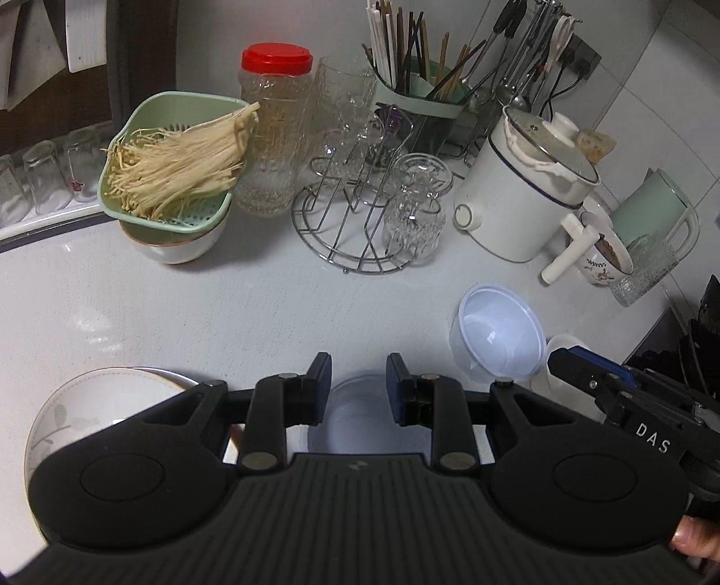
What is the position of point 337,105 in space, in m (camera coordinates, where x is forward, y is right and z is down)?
(0.368, -0.027, -0.213)

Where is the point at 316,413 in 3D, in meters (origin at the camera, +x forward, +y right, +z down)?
(0.102, -0.014, 0.042)

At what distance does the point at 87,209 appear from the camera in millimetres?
294

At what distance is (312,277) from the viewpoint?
1.183 feet

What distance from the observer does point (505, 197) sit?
0.409 m

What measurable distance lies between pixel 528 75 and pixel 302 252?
0.474m

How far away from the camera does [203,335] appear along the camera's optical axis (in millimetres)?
287

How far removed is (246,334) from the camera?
0.301 meters

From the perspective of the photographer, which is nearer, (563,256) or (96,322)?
(96,322)

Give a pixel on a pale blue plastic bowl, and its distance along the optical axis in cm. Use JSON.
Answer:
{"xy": [497, 340], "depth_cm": 38.3}

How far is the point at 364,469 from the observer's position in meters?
0.058

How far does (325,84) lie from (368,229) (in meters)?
0.200

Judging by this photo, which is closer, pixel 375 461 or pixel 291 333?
pixel 375 461

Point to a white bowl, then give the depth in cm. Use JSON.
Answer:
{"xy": [174, 249], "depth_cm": 26.1}

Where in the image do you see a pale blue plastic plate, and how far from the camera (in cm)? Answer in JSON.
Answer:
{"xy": [360, 419], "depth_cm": 28.4}

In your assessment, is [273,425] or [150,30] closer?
[273,425]

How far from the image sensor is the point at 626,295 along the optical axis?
52.4 cm

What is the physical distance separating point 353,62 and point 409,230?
0.282 meters

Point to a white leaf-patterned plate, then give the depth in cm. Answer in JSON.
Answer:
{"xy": [90, 405], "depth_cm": 18.4}

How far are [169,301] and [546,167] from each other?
44.4 cm

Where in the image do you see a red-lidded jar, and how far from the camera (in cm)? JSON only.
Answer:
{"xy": [275, 131], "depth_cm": 30.5}

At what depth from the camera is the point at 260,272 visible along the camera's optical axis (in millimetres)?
346
